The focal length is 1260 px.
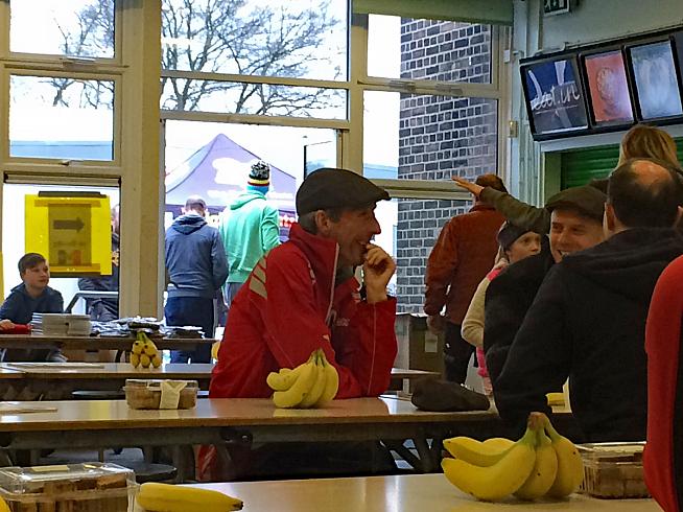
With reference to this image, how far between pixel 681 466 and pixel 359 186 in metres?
2.74

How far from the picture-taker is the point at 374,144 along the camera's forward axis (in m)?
10.1

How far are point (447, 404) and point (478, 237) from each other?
3740 mm

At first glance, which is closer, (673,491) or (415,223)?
(673,491)

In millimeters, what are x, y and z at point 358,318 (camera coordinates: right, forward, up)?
(57, 4145, -204)

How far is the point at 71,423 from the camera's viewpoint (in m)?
3.16

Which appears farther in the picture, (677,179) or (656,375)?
(677,179)

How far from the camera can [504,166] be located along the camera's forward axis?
10461mm

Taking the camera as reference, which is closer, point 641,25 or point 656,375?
point 656,375

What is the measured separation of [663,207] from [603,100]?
6246 millimetres

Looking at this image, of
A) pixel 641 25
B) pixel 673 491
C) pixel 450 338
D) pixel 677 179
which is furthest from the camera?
pixel 641 25

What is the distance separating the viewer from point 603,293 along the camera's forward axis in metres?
2.93

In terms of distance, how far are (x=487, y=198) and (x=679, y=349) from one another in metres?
3.69

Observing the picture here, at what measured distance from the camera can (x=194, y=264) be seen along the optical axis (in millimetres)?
9391

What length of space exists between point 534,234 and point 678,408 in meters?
3.45

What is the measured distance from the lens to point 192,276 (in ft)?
30.8

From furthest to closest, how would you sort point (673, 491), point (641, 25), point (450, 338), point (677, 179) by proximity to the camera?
point (641, 25) → point (450, 338) → point (677, 179) → point (673, 491)

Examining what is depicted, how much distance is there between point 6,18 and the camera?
9.02 m

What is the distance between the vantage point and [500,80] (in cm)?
1047

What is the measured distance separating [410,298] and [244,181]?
166 cm

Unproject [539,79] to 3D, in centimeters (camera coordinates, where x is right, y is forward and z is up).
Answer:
(148, 941, 131)

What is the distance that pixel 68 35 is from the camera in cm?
921

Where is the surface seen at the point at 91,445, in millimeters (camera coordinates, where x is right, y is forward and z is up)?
(-633, 3193, -480)
